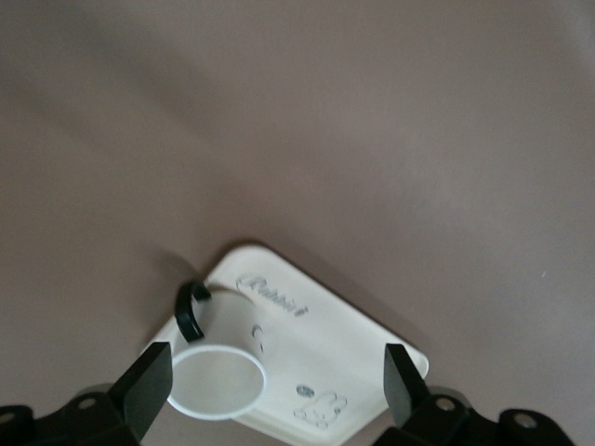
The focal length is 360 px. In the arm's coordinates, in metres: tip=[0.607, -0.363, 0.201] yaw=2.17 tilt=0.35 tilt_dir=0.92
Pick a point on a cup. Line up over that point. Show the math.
Cup: pixel (216, 324)
Going straight down, the gripper lands at: (264, 207)
Error right in the image ~ -0.053 m
Error up in the image ~ -0.093 m
Image right, in the arm's axes = (cos(yaw), sin(yaw)) = (cos(2.17), sin(2.17)) = (-0.564, 0.826)
Image up, in the arm's axes = (-sin(yaw), cos(yaw)) = (-0.826, -0.564)
Move = error right * image right + error up * image up = -0.053 * (-0.564, 0.826) + (-0.093) * (-0.826, -0.564) = (0.107, 0.009) m
New position = tip + move = (0.607, -0.363) + (0.107, 0.009) = (0.714, -0.354) m
Length of the move = sqrt(0.107**2 + 0.009**2) = 0.107 m
Lined up to begin with (within 0.02 m)? 0.107 >= 0.02, so no
